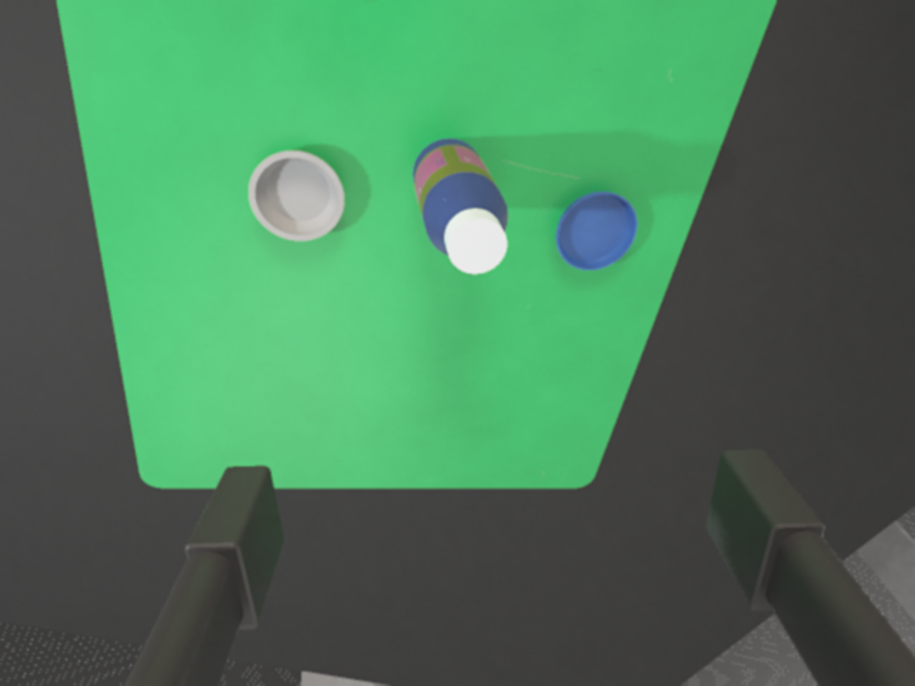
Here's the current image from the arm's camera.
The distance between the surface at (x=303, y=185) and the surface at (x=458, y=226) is 14 centimeters.
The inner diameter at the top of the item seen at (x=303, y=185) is 5 centimeters.
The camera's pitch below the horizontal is 55 deg.
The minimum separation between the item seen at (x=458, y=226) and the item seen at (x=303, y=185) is 4 centimeters.
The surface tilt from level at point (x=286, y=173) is 0 deg.
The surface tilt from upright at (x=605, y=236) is 90 deg.
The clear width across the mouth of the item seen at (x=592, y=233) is 6 centimeters.
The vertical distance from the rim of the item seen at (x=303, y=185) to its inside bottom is 1 centimeter.
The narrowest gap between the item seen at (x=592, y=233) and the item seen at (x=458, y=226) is 6 centimeters.
